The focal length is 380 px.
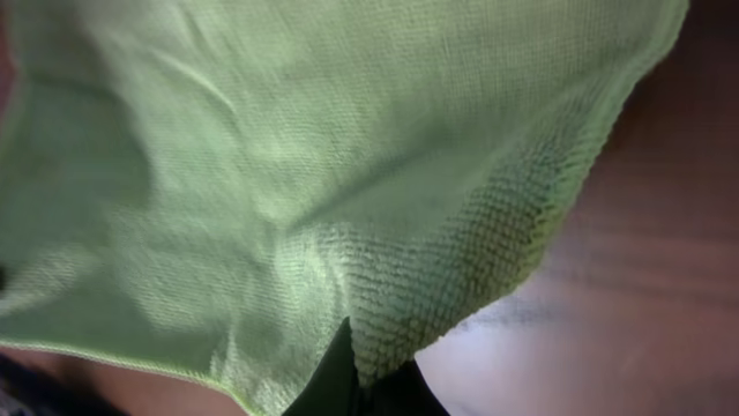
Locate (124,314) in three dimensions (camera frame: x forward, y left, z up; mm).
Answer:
(196, 128, -57)

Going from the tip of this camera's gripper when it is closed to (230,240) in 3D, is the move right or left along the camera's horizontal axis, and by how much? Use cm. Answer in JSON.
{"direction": "left", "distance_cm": 6.8}

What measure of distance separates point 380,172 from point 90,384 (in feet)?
1.309

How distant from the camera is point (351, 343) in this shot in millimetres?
74

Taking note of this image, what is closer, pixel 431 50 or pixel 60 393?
pixel 431 50

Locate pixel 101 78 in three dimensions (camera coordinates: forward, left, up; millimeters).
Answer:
(202, 144, 70)

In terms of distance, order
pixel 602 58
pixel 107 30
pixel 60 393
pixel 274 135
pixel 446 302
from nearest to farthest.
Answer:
pixel 446 302 < pixel 602 58 < pixel 274 135 < pixel 107 30 < pixel 60 393

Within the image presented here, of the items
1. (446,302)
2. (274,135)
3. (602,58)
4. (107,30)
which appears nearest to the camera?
(446,302)

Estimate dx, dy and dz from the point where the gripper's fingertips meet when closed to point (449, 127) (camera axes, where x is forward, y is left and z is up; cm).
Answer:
(3.8, -3.0, 6.3)

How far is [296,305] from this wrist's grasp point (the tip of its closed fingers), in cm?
7.1

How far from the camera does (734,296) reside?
111 mm

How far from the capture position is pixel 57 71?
0.211 metres

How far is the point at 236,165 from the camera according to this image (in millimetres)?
178

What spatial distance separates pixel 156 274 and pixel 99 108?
0.100 m

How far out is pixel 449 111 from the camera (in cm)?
13.2

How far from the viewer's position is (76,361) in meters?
0.361

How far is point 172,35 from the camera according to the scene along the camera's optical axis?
0.170 m

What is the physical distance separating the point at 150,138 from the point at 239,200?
0.067m

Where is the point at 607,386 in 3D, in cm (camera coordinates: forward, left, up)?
(13.7, -8.9, -6.7)

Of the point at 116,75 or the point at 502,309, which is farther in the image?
the point at 116,75

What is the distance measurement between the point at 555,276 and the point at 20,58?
305mm

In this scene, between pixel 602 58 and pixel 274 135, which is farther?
pixel 274 135

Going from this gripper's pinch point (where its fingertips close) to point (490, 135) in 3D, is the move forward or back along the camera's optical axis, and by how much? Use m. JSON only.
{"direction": "forward", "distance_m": 0.031}

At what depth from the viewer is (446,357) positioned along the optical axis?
16.5 centimetres

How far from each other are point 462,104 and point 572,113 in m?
0.036

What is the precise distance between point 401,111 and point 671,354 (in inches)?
4.87

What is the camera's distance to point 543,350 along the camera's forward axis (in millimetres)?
144
